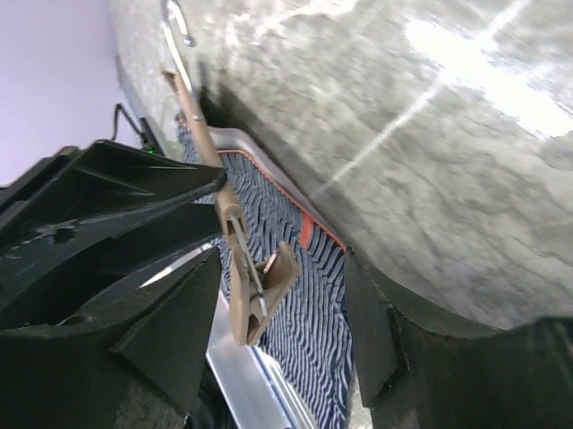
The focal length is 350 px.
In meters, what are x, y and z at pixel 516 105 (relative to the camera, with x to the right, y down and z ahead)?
(0.072, -0.034, 0.112)

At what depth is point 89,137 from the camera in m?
0.86

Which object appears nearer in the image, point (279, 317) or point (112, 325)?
point (112, 325)

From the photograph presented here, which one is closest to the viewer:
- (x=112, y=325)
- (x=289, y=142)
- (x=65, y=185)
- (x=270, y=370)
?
(x=112, y=325)

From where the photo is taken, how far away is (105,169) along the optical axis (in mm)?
200

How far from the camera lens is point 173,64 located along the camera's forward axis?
1.373 feet

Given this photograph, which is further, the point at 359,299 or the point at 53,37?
the point at 53,37

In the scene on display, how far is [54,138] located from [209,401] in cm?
83.4

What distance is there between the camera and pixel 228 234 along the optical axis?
0.18m

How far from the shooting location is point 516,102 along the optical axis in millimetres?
112

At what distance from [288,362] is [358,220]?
0.23 m

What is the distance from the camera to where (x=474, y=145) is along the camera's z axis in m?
0.13

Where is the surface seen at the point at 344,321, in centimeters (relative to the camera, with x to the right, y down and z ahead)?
(3.4, 7.3, 23.6)

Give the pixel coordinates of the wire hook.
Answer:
(181, 66)

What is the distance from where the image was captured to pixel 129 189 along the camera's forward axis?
0.18 meters

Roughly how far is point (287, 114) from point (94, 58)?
70.4 centimetres

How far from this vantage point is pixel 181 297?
0.10 meters

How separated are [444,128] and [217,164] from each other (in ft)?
0.47
